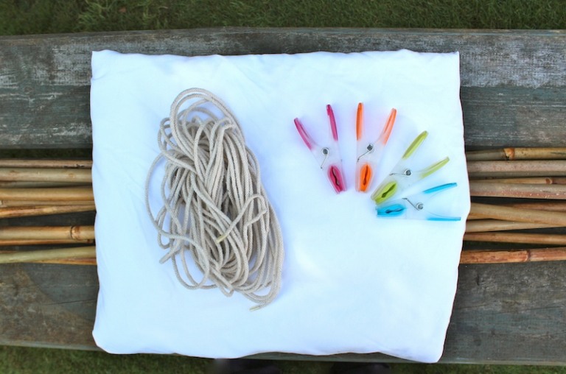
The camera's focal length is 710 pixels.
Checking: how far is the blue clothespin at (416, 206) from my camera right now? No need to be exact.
677 millimeters.

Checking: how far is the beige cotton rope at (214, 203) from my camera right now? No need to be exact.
639 millimeters.

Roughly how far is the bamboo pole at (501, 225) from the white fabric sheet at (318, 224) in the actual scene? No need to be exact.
192 millimeters.

